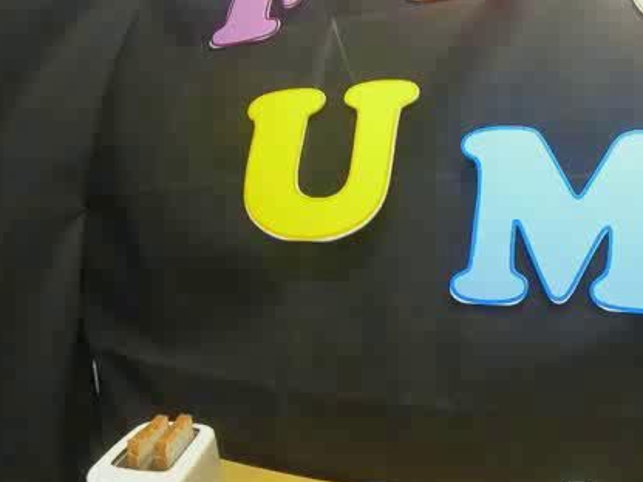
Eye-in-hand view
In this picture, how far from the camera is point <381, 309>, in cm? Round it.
75 cm
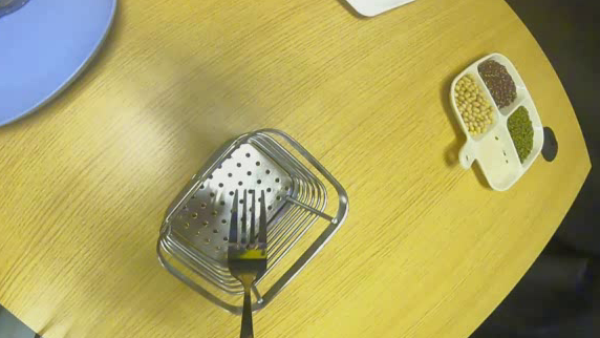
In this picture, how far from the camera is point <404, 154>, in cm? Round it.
33 cm
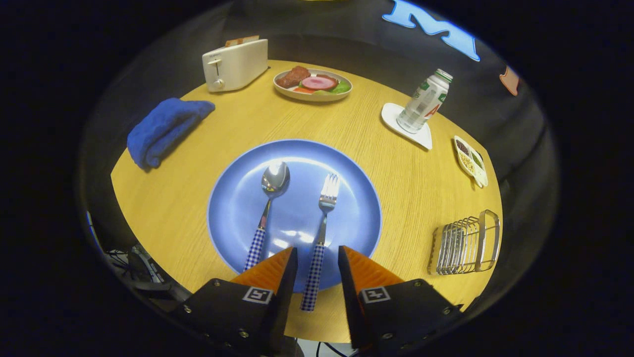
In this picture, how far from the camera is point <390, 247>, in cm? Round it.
19 cm
